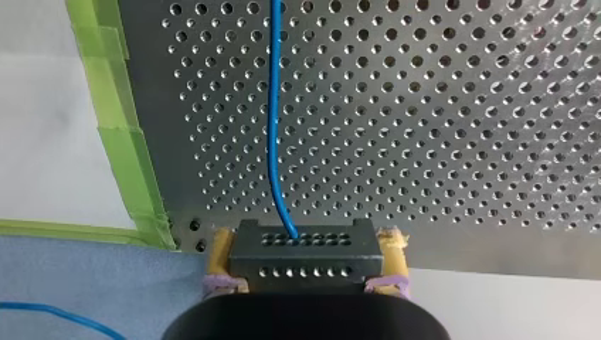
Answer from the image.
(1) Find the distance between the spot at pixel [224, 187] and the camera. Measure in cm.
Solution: That's 41.4 cm.
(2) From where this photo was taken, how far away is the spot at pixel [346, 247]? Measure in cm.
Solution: Looks like 11.4 cm.
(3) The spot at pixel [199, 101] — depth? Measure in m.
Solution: Close to 0.363 m.
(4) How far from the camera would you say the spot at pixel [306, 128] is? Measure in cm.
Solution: I'd say 36.2 cm.
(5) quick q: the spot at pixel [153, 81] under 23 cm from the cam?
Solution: nope
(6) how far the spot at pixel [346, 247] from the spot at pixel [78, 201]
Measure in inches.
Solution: Roughly 16.9 in.
